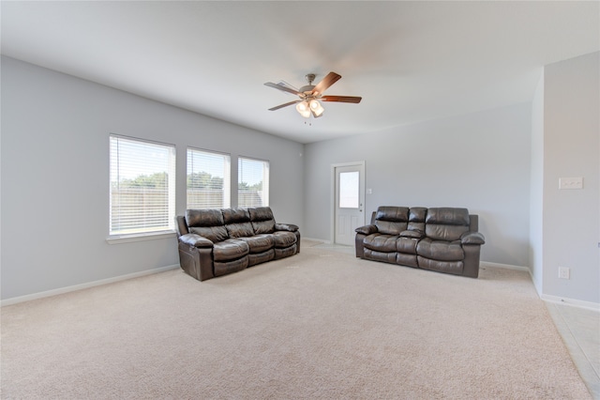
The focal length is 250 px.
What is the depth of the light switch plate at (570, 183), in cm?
277.7
